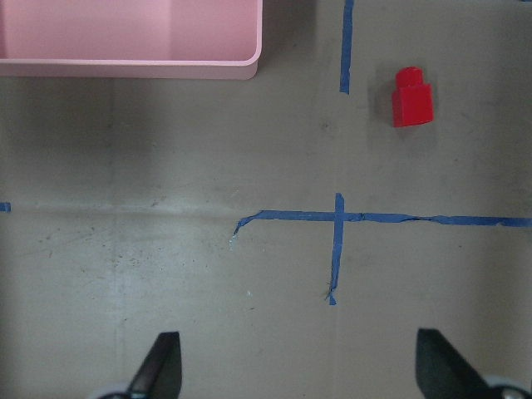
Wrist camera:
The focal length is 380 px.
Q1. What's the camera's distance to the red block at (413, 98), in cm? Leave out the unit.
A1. 38.5

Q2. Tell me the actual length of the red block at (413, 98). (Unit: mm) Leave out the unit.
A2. 60

